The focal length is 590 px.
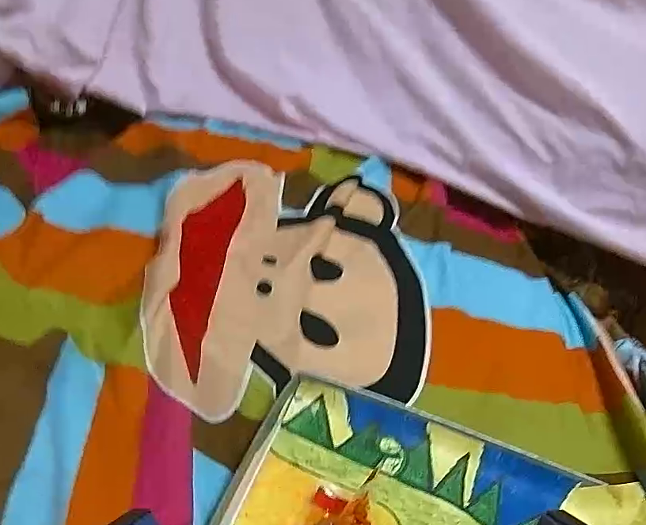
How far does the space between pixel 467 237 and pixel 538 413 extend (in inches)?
8.89

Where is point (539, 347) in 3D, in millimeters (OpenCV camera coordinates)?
(238, 88, 610)

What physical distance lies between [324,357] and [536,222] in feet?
1.220

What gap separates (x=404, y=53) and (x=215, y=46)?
245 mm

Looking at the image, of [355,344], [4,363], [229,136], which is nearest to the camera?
[4,363]

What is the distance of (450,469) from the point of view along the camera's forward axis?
461 millimetres

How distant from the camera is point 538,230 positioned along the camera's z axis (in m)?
0.756

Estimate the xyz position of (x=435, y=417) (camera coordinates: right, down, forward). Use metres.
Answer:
(0.095, 0.130, 0.477)

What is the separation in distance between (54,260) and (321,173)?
30.8 cm

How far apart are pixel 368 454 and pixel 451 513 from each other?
0.083 meters

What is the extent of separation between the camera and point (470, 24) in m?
0.710

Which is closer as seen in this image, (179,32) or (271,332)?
(271,332)

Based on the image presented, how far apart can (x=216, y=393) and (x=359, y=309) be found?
19.1 cm

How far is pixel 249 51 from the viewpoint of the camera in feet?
2.409

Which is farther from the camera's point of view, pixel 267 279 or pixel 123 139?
pixel 123 139

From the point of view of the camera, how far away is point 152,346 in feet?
1.367

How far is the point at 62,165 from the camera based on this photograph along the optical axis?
617 mm

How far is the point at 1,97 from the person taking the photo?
633 mm

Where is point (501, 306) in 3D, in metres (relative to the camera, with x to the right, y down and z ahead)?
(0.197, 0.045, 0.629)

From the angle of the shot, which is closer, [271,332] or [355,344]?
[271,332]

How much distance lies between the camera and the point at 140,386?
39.1 cm

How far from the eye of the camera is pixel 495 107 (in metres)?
0.714

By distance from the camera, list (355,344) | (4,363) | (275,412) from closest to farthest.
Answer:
(4,363), (275,412), (355,344)
